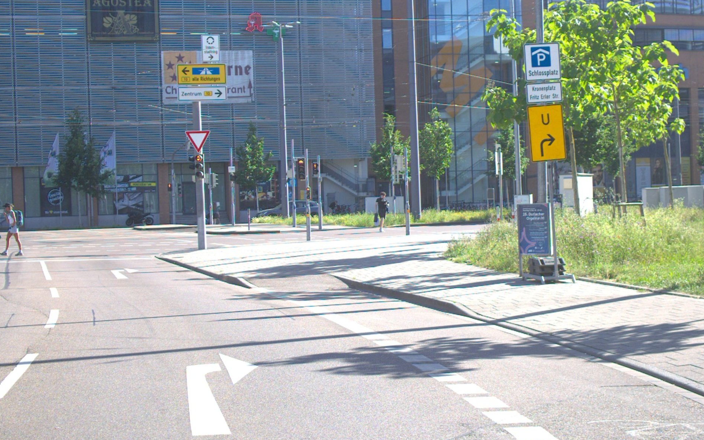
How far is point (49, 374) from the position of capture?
1166cm

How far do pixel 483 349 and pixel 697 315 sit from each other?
11.2ft

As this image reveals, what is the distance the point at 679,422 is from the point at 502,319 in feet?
25.4

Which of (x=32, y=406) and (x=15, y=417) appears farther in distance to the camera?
(x=32, y=406)

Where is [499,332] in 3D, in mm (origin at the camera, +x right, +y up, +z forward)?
(1739, -1312, 15089)

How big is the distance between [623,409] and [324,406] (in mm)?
2199

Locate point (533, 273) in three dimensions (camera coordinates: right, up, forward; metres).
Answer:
(3.19, -0.93, 22.50)

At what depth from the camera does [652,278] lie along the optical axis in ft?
63.7

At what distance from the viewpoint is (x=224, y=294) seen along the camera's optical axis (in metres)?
22.1

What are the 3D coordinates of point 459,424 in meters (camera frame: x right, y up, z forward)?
(0.73, -1.38, 8.70)

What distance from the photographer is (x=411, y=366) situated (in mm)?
12074

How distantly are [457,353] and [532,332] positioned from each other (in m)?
2.04

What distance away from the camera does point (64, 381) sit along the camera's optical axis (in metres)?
11.1

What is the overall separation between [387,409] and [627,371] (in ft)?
9.55

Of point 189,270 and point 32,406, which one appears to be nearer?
point 32,406

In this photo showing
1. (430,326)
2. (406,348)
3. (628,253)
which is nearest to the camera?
(406,348)

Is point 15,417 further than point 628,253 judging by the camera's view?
No

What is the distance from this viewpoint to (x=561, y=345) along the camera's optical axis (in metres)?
13.5

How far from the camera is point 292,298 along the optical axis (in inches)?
829

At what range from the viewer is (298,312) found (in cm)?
1821

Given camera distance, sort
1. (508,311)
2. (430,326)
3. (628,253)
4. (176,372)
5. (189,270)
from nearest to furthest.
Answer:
1. (176,372)
2. (430,326)
3. (508,311)
4. (628,253)
5. (189,270)

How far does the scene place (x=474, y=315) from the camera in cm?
1734

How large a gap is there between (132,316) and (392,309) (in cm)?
373
